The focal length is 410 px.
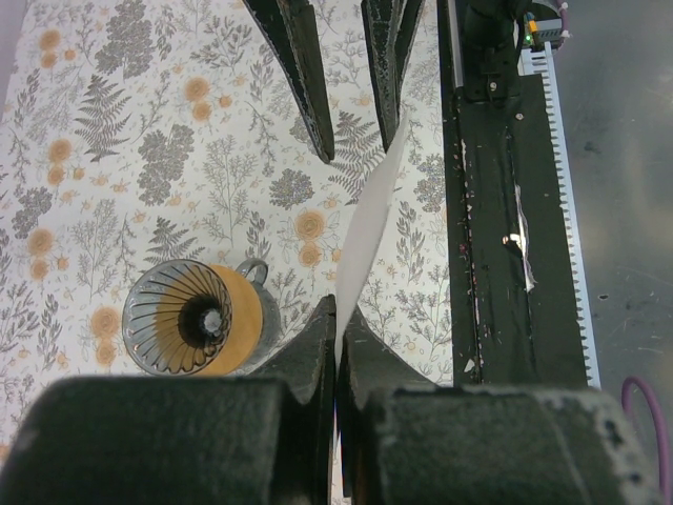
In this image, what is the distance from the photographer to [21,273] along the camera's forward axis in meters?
0.602

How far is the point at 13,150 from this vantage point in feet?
2.144

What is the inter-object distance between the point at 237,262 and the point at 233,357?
0.180 metres

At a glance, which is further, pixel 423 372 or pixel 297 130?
pixel 297 130

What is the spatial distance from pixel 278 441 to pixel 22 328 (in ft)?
2.341

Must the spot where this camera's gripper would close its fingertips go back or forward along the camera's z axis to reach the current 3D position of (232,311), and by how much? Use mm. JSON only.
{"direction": "forward", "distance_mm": 239}

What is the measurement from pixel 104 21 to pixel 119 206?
0.338 m

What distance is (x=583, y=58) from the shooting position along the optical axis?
0.539 m

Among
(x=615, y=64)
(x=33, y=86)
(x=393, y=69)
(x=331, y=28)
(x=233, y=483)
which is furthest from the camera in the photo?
(x=33, y=86)

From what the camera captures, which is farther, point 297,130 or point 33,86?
point 33,86

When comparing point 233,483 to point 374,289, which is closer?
point 233,483

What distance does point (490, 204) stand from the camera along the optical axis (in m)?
0.516

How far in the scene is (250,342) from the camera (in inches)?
16.55

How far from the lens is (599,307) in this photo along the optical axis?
1.546ft

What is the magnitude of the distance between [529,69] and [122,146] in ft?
1.959

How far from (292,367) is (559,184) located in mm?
519

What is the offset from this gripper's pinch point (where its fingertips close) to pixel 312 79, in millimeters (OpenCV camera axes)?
(-9, -86, 8)

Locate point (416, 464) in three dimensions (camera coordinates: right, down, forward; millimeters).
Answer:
(5, 15, 29)

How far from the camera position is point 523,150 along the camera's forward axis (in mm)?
523

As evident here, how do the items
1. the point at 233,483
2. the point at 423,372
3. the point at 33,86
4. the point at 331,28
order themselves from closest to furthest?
1. the point at 233,483
2. the point at 423,372
3. the point at 331,28
4. the point at 33,86

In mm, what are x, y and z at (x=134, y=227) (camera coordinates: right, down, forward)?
(-301, -37, 590)

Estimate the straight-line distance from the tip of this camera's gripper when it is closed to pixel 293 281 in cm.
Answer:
39.3

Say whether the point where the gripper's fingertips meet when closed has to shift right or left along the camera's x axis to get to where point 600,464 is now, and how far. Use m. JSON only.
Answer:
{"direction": "right", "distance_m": 0.021}

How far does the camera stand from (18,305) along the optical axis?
1.941 ft

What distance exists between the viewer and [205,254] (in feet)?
1.851

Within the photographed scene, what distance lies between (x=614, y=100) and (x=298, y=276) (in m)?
0.464

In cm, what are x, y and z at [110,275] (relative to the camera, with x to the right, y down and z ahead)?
(-32.8, 3.0, 57.9)
